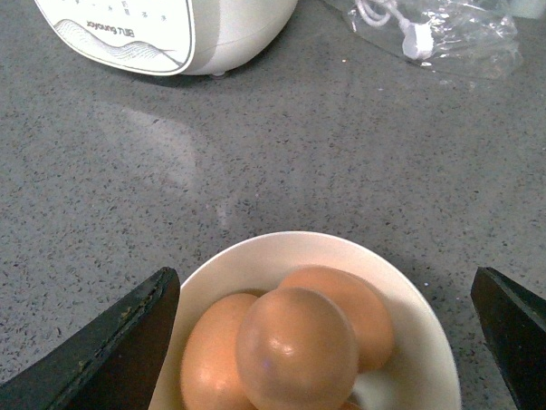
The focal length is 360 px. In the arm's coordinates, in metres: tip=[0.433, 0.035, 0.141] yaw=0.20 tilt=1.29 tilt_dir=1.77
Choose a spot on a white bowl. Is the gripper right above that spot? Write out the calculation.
White bowl: pixel (419, 378)
Spot straight below the gripper: (316, 303)
Gap right in the picture ≈ 0.045 m
Gap up in the picture ≈ -0.006 m
Picture right, in the arm's axes = (cos(yaw), sin(yaw)) = (cos(0.20), sin(0.20)) = (0.980, 0.199)
Picture up, in the arm's axes = (-sin(yaw), cos(yaw)) = (-0.199, 0.980)
Move = gap right · picture right + gap up · picture up = 0.045 · (0.980, 0.199) + (-0.006) · (-0.199, 0.980) = (0.045, 0.003) m
Goal = tip + move = (0.433, 0.035) + (0.045, 0.003) = (0.478, 0.038) m
Distance to move = √(0.045² + 0.003²) = 0.045 m
Lined up (within 0.02 m)? 0.045 ≥ 0.02, so no
